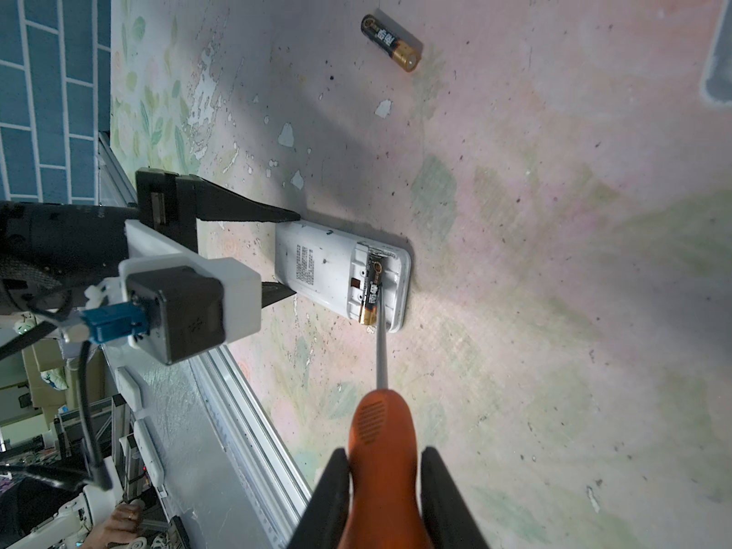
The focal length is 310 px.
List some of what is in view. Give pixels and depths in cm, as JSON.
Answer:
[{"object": "orange-handled screwdriver", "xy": [382, 428], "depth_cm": 8.5}, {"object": "aluminium rail", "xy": [238, 404], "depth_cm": 38.3}]

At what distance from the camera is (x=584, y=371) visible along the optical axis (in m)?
0.138

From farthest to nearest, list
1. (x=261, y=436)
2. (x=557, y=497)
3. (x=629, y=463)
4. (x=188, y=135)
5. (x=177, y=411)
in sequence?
1. (x=177, y=411)
2. (x=188, y=135)
3. (x=261, y=436)
4. (x=557, y=497)
5. (x=629, y=463)

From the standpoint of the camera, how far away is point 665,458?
122mm

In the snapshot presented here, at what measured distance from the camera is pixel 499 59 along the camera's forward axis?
15.0 centimetres

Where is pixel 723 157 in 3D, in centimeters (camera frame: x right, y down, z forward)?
(12.7, -3.9, 10.5)

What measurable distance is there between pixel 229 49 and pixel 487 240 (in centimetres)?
29.7

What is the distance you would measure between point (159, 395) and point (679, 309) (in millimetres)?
721

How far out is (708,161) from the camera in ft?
0.353

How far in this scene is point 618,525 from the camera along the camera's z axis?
135 millimetres

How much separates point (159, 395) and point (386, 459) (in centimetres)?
66.2

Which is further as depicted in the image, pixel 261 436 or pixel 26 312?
pixel 261 436

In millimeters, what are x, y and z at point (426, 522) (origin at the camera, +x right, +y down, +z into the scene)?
(15, 56, 71)

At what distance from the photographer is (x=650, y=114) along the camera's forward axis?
0.117m

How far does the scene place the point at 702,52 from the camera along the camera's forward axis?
4.20 inches

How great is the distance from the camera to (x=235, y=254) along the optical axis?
34.1 cm

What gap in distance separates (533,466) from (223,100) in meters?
0.380

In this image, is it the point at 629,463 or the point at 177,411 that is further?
the point at 177,411
